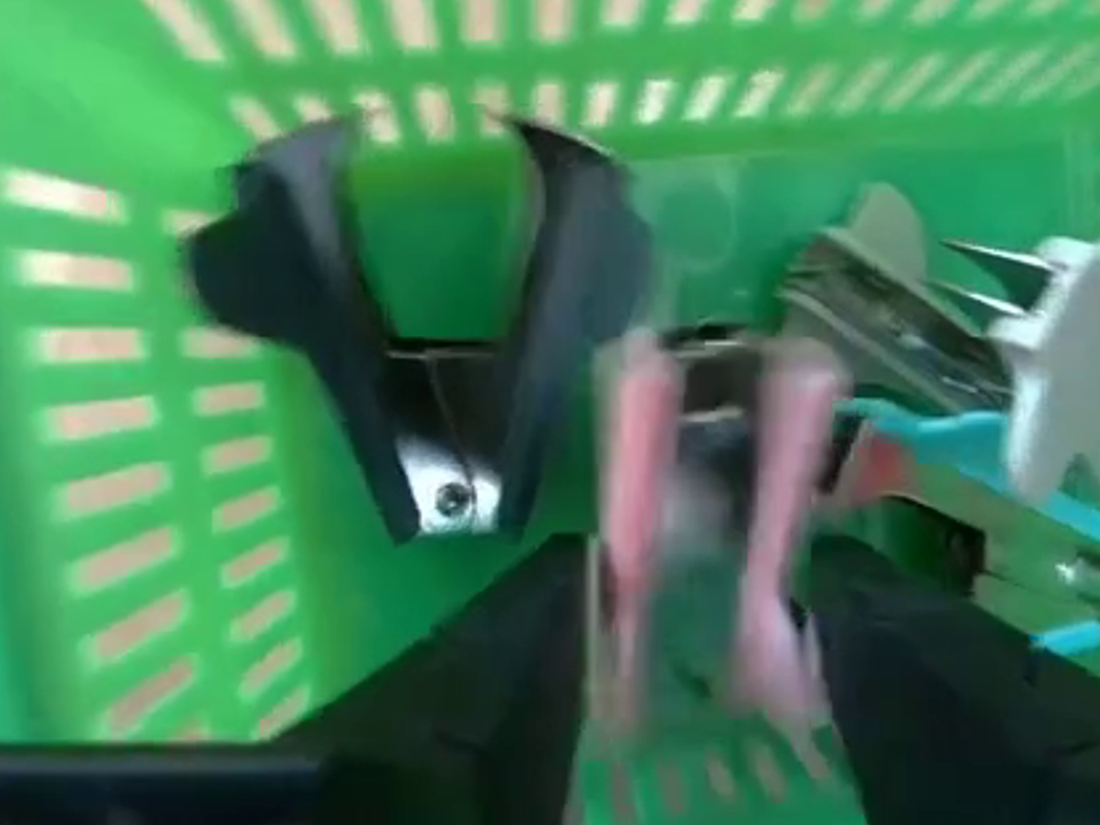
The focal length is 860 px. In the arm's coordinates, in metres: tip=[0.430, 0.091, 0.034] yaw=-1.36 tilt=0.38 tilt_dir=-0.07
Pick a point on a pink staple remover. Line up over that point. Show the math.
Pink staple remover: pixel (698, 529)
Where the gripper would land: (706, 590)
Error right in the picture ≈ -0.002 m
Error up in the picture ≈ 0.009 m
Picture right, in the arm's axes = (cos(yaw), sin(yaw)) = (cos(-1.36), sin(-1.36)) = (0.209, -0.978)
Picture up, in the arm's axes = (-sin(yaw), cos(yaw)) = (0.978, 0.209)
Move = error right × picture right + error up × picture up = -0.002 × (0.209, -0.978) + 0.009 × (0.978, 0.209) = (0.008, 0.004) m
New position = tip + move = (0.430, 0.091) + (0.008, 0.004) = (0.438, 0.095) m
Distance to move = √(0.008² + 0.004²) = 0.009 m
Lined up to begin with (within 0.02 m)? 0.009 < 0.02, so yes
